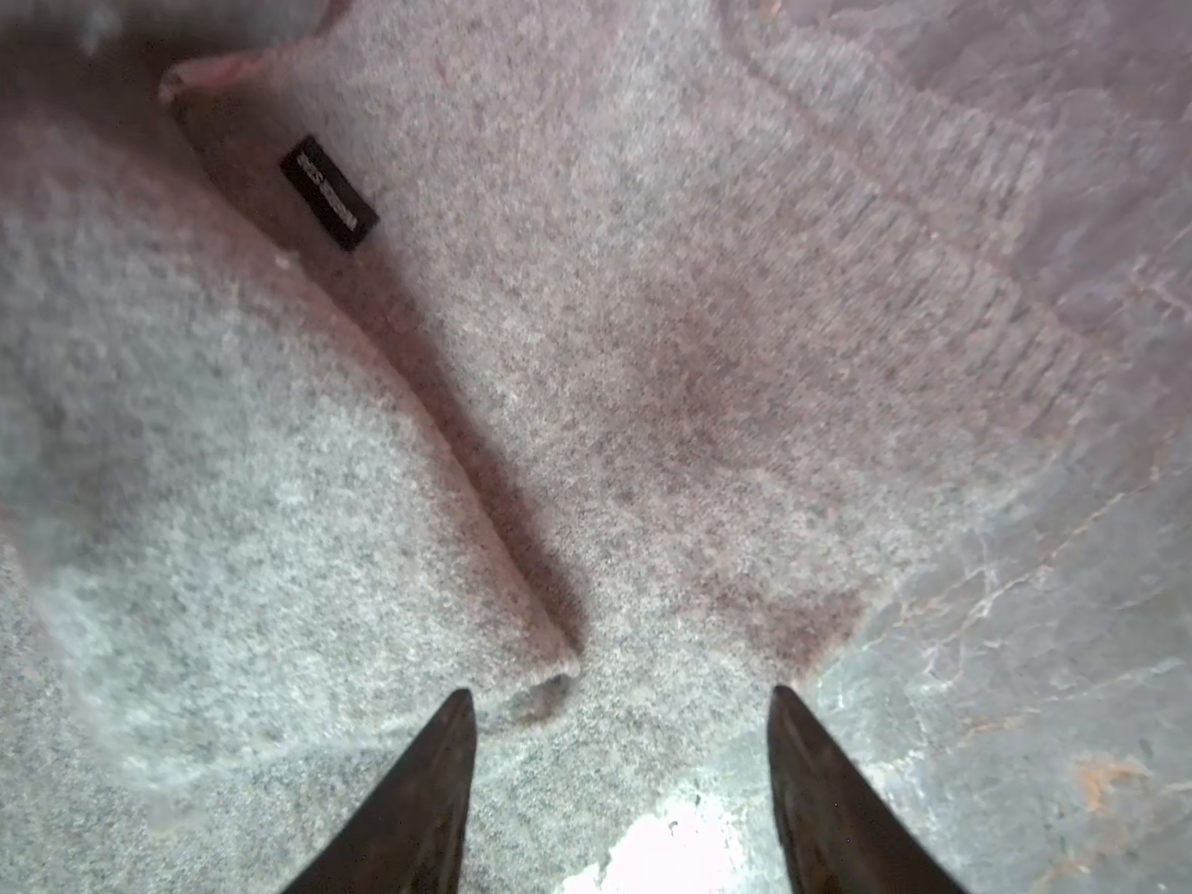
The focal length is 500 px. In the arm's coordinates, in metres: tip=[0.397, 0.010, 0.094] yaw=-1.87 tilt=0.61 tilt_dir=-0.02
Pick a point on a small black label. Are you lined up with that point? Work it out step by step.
Small black label: at (330, 194)
Going straight down, the gripper lands at: (658, 632)
Offset right in the picture ≈ -0.110 m
Offset up in the picture ≈ 0.137 m
Picture right, in the arm's axes = (cos(yaw), sin(yaw)) = (cos(-1.87), sin(-1.87)) = (-0.295, -0.956)
Picture up, in the arm's axes = (-sin(yaw), cos(yaw)) = (0.956, -0.295)
Move = offset right · picture right + offset up · picture up = -0.110 · (-0.295, -0.956) + 0.137 · (0.956, -0.295) = (0.163, 0.065) m
Goal = tip + move = (0.397, 0.010) + (0.163, 0.065) = (0.560, 0.075) m
Distance to move = √(0.163² + 0.065²) = 0.175 m
Lined up (within 0.02 m)? 0.175 ≥ 0.02, so no
